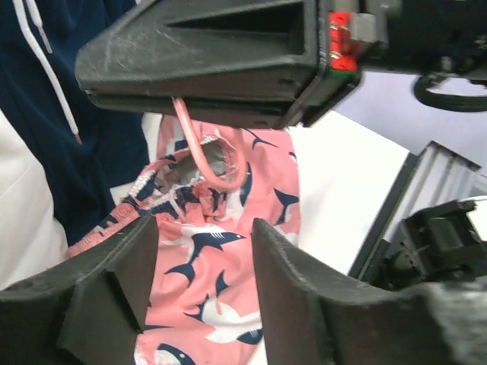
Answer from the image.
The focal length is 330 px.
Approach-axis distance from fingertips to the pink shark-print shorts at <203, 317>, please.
about 0.042 m
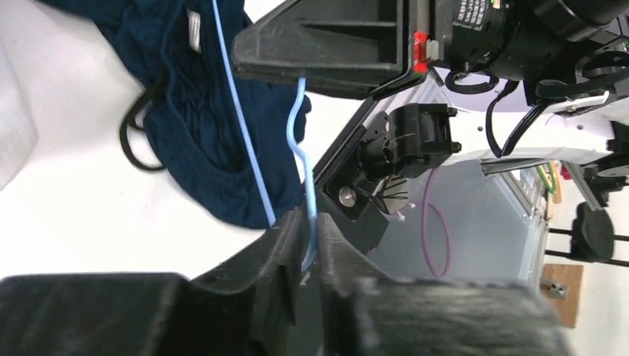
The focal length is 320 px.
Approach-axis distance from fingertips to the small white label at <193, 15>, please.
about 0.285 m
